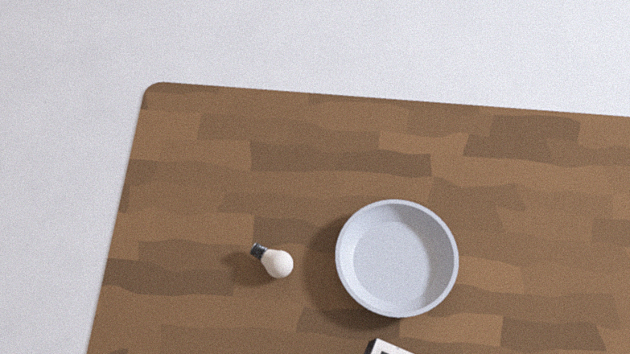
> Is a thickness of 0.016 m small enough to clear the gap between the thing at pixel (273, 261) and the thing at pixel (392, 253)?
Yep
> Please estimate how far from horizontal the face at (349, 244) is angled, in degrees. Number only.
40
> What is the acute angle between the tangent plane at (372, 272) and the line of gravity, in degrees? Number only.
90
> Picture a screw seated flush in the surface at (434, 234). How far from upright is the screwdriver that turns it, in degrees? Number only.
41
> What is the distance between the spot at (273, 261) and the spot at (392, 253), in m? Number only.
0.101
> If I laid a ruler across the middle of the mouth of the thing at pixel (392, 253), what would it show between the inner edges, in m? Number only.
0.094
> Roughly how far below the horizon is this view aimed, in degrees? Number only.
64
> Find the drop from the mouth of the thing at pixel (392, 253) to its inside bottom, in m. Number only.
0.013
